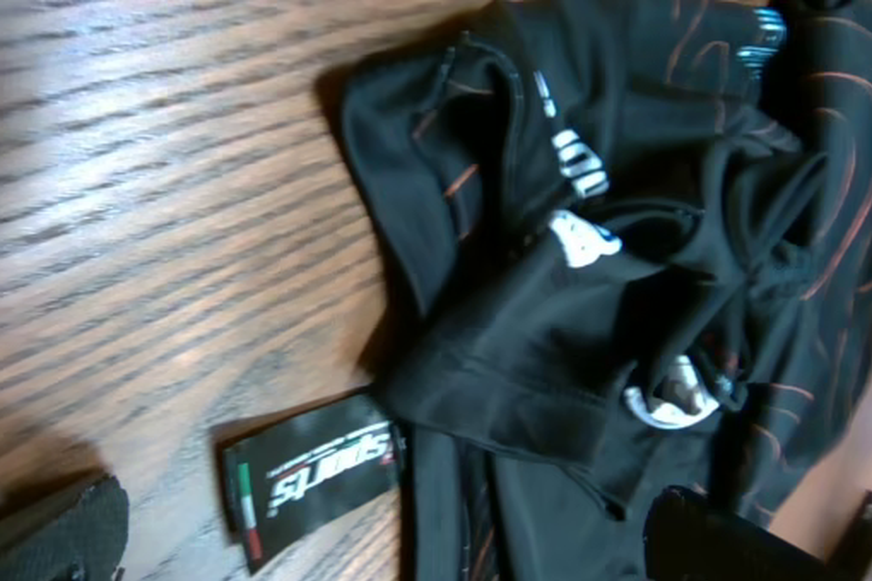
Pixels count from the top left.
Lining up the fingers on the black fabric located at (x=765, y=207) means moving them 4.0 inches to the right and 1.2 inches up.
The small dark tag lies ahead of the gripper tips, along the gripper axis, by 0.9 inches.
With respect to the fingers, the small dark tag is located on the left.
